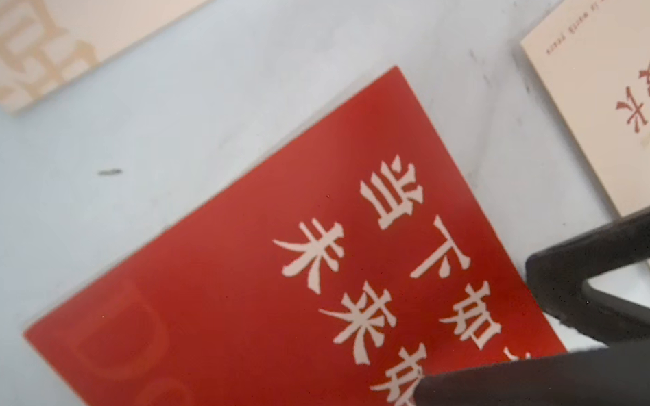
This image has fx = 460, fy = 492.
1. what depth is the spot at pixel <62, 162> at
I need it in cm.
The camera is 9.7cm from the spot at pixel <62, 162>.
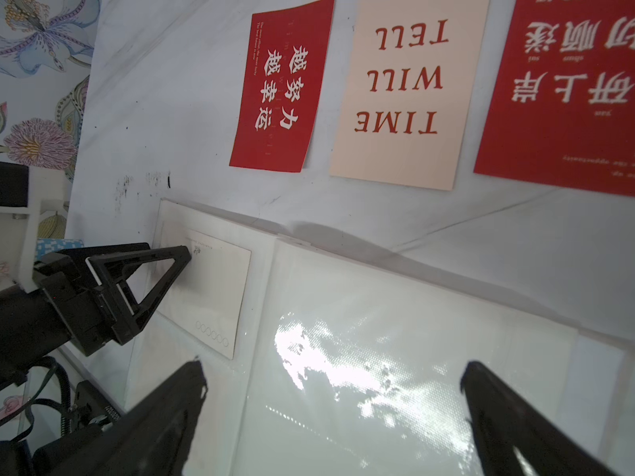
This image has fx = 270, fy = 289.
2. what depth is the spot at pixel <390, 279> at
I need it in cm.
The camera is 18.1cm from the spot at pixel <390, 279>.
